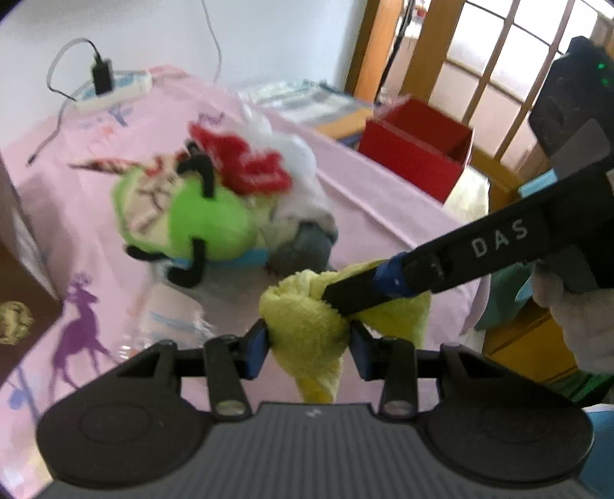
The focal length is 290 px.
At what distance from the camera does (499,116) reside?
39.33 inches

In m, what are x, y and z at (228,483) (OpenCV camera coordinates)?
(-0.014, 0.038, 0.034)

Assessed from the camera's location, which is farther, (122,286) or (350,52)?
(350,52)

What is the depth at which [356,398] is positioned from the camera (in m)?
0.185

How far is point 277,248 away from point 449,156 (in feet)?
1.979

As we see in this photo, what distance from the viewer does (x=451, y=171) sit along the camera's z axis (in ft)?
1.378

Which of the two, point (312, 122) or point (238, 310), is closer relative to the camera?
point (238, 310)

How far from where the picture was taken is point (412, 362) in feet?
0.269

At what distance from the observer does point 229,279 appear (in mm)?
223

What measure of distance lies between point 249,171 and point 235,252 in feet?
0.194

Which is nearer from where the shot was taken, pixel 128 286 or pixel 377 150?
pixel 128 286

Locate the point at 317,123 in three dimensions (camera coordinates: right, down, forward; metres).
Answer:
(0.004, -0.297, 0.592)

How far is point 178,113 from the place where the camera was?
0.378 meters

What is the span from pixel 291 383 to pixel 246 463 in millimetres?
155

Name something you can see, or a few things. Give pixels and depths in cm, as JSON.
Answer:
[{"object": "table", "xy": [376, 207], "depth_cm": 31.0}, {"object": "small yellow terry cloth", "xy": [307, 326], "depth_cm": 12.3}]

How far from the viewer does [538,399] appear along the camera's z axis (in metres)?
0.049

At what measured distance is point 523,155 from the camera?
1.033m

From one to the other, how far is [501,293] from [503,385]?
1032 millimetres
